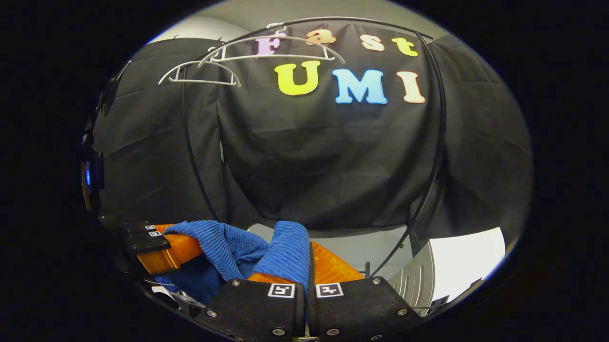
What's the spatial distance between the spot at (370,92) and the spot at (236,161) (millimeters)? 1090 millimeters.
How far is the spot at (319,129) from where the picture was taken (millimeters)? 920 millimeters.
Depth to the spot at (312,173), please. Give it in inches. 40.6 inches.
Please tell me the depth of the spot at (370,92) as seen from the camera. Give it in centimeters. 77.6 centimeters.
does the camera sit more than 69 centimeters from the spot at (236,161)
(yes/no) Yes.
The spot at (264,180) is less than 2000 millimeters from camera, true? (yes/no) Yes.
